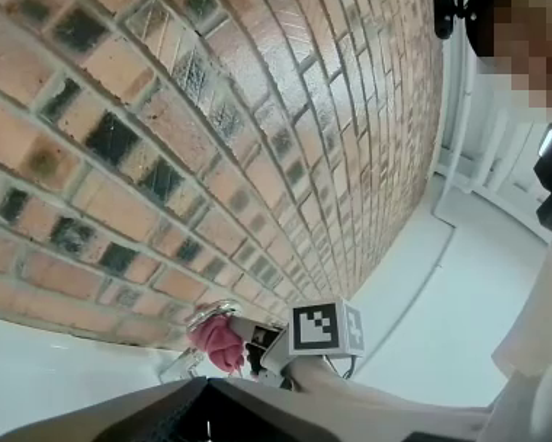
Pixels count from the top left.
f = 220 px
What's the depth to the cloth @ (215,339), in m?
0.300 metres.
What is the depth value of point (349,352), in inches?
8.4 inches.
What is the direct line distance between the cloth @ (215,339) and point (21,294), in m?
0.296 metres.
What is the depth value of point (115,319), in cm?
27.2 centimetres.
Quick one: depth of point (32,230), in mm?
147 millimetres.
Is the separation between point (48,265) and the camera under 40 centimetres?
Yes.
